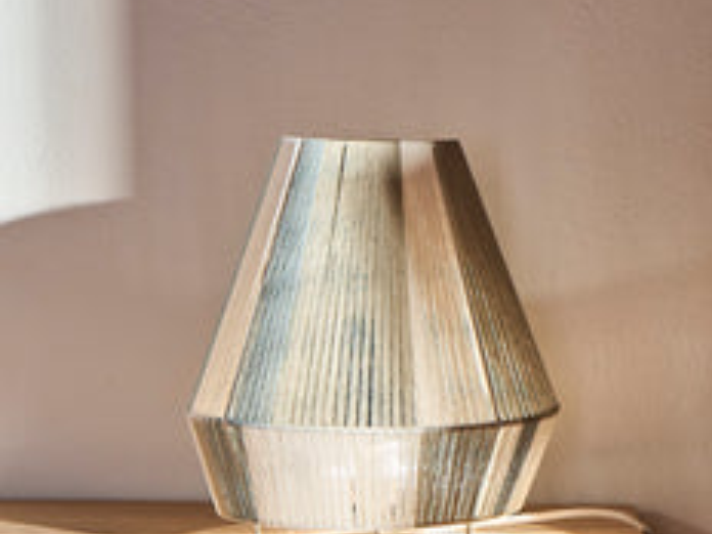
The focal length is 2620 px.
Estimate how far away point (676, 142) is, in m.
2.341
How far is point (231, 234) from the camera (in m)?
2.369
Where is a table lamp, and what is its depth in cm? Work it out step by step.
Position in the image: (372, 351)
Edges: (366, 529), (379, 142)
Span in pixels = √((379 - 366)² + (529 - 142)²) = 387 px
True span ≈ 30.5 cm
Depth = focal length · true span / span in pixels = 2620 · 30.5 / 387 = 206.5 cm
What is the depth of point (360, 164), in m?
2.099
